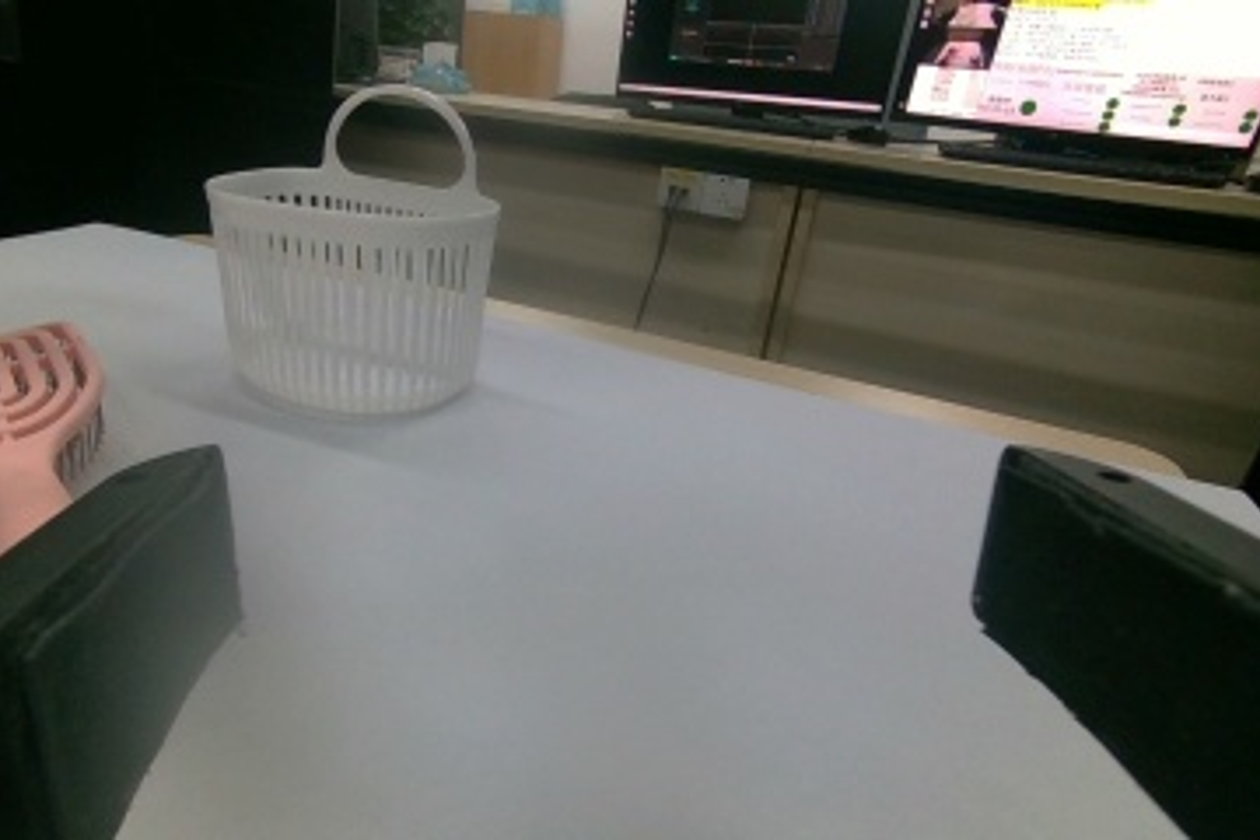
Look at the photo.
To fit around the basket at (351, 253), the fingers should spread 12.5 cm.
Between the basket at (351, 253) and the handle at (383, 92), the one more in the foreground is the basket.
